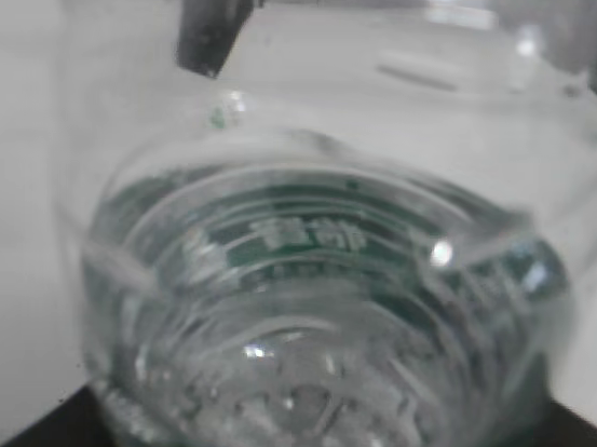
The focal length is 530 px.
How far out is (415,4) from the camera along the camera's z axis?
24.04 inches

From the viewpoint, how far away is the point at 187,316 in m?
0.181

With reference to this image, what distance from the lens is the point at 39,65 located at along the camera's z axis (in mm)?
359

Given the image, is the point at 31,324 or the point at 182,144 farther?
the point at 182,144

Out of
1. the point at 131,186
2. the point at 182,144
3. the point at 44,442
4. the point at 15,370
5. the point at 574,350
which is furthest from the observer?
the point at 182,144

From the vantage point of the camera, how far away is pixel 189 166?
0.298m

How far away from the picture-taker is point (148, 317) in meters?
0.178

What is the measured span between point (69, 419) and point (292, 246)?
0.173m

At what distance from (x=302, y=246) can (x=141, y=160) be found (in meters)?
0.112

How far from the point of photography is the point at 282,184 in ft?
0.965

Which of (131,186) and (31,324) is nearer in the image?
(31,324)

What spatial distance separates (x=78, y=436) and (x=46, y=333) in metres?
0.109

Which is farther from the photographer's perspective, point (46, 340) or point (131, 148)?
point (131, 148)

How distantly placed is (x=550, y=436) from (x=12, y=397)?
140 mm

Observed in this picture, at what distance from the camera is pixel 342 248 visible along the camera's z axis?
0.252 metres

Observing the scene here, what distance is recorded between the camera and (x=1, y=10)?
0.464 meters

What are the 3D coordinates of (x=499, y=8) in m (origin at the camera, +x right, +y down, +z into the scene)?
(0.230, -0.247, 0.605)

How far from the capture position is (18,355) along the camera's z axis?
0.164 m

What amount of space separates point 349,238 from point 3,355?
153 millimetres

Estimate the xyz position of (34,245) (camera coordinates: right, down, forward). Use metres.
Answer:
(-0.102, 0.008, 0.206)

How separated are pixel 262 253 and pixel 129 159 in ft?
0.357

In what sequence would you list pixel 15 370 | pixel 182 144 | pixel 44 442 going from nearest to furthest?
pixel 44 442, pixel 15 370, pixel 182 144

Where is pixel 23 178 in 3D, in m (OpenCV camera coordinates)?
(-0.126, -0.021, 0.243)
